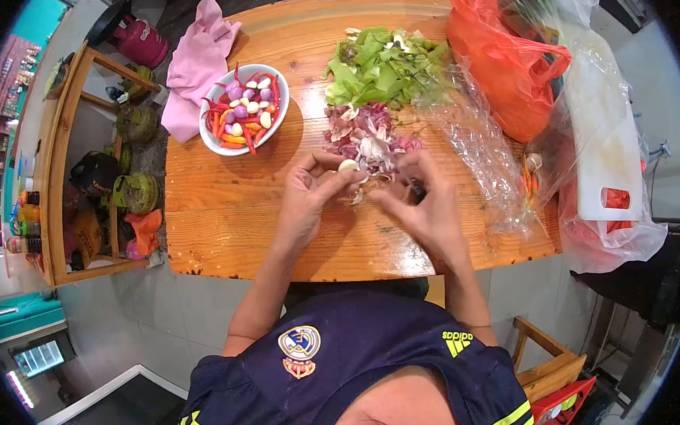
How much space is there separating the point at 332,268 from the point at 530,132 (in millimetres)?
410

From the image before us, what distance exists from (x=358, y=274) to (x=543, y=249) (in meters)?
0.364

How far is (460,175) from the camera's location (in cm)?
34.8

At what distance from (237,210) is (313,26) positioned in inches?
15.50

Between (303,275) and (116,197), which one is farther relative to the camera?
(116,197)

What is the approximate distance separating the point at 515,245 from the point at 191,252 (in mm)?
587

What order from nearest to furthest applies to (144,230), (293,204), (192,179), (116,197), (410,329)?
(410,329) < (293,204) < (192,179) < (116,197) < (144,230)

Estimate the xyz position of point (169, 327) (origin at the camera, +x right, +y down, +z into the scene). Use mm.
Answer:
(-1144, 791, 1185)

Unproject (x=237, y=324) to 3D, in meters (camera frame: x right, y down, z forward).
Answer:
(-0.154, 0.171, 0.313)

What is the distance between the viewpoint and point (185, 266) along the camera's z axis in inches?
15.17

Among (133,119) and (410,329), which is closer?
(410,329)

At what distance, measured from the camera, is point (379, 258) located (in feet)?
1.181

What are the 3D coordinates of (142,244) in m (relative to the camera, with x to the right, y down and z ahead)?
(-1.107, 0.185, 1.005)

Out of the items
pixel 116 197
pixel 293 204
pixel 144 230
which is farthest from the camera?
pixel 144 230

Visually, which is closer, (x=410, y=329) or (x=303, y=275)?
(x=410, y=329)

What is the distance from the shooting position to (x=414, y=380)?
0.168 metres

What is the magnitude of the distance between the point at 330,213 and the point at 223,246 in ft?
0.648

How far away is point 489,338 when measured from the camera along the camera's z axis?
0.909 feet

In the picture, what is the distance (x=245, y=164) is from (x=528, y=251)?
529 mm

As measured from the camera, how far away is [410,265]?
0.355 meters

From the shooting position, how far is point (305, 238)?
0.934 ft

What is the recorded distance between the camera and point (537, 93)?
233mm

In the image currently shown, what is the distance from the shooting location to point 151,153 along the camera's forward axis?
119.1 cm
